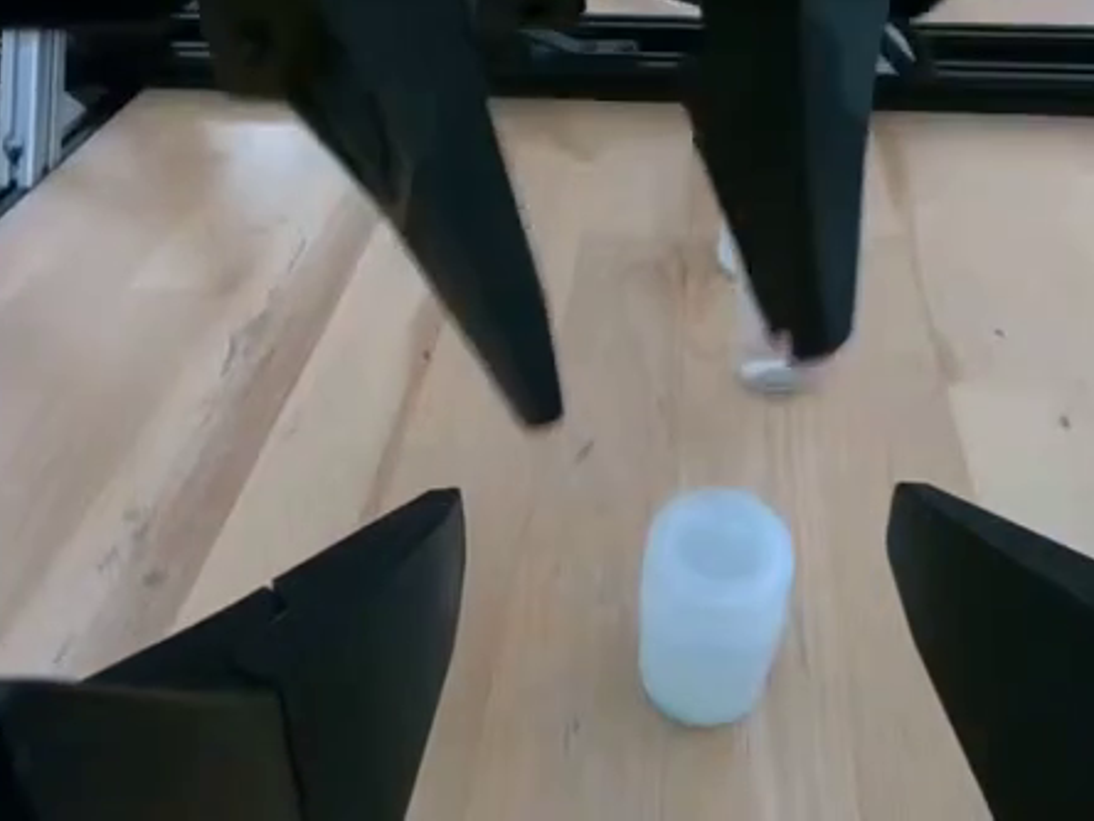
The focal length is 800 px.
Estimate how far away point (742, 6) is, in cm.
12.7
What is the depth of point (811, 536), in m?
0.239
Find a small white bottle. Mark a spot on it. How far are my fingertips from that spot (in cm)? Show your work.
Where the fingertips would meet: at (677, 519), depth ≈ 10.9 cm
Small white bottle: at (715, 605), depth ≈ 16.8 cm
Ahead = object depth − fingertip depth = 16.8 − 10.9 = 5.9 cm
Right of the fingertips ≈ 1.4 cm
Down from the fingertips ≈ 2.8 cm
Distance = √(ahead² + right² + down²) = √(5.9² + 1.4² + 2.8²) = 6.7 cm
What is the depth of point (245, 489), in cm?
25.4
